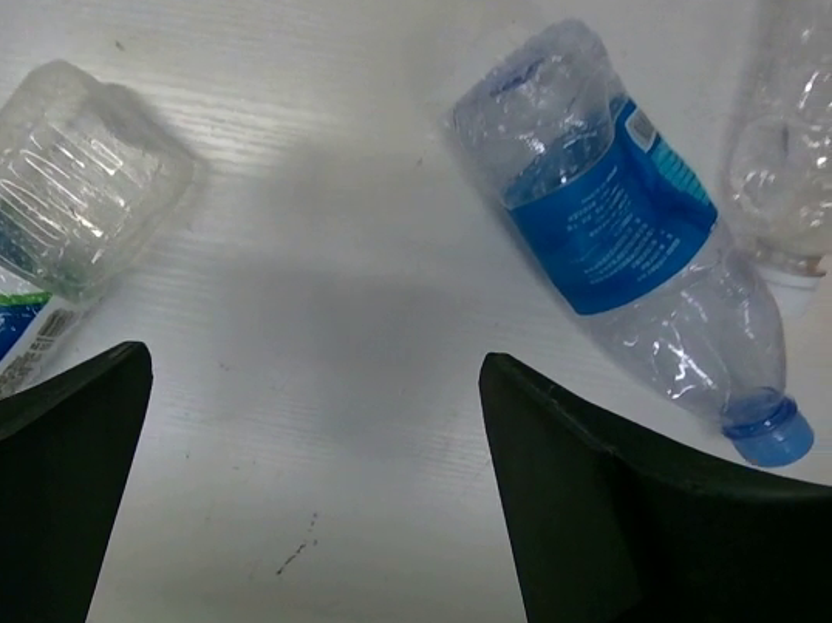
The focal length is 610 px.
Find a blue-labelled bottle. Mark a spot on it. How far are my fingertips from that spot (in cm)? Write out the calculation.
Where the fingertips would meet: pixel (312, 359), depth ≈ 14.9 cm
Blue-labelled bottle: pixel (617, 220), depth ≈ 24.0 cm
Ahead = object depth − fingertip depth = 24.0 − 14.9 = 9.1 cm
Right of the fingertips ≈ 11.8 cm
Down from the fingertips ≈ -4.5 cm
Total distance = √(ahead² + right² + down²) = √(9.1² + 11.8² + (-4.5)²) = 15.6 cm
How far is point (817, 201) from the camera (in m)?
0.290
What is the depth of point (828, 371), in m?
0.315
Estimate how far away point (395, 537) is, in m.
0.313
